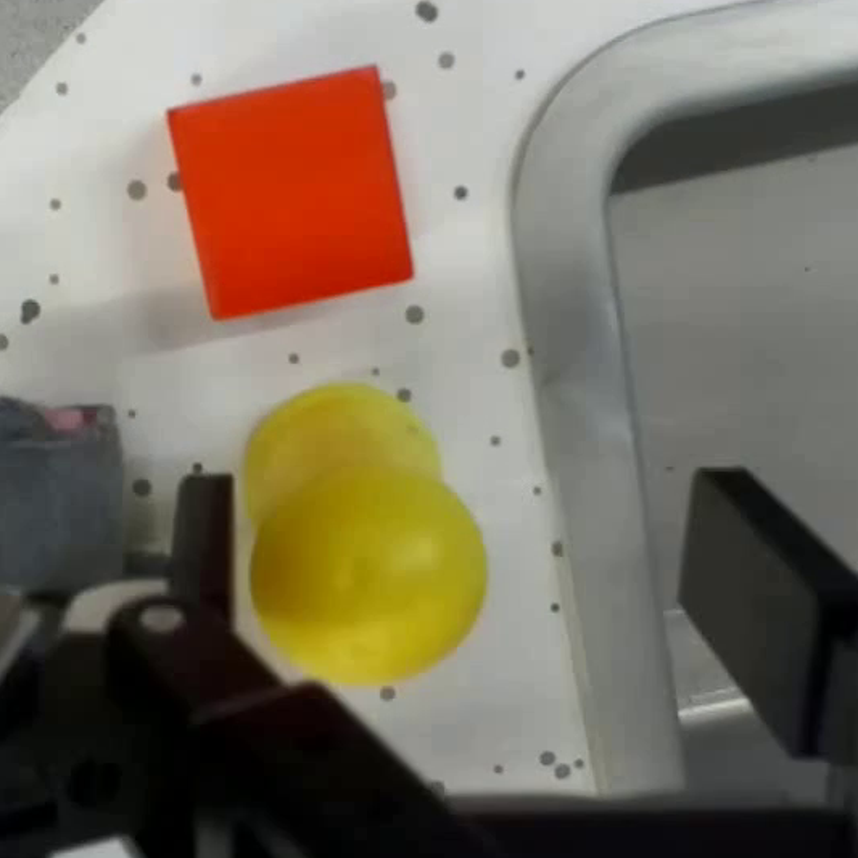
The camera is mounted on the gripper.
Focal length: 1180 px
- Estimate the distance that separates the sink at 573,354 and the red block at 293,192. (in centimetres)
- Roughly 5.9 cm
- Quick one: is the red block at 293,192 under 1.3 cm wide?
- No
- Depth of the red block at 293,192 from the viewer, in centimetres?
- Roughly 15.8 cm
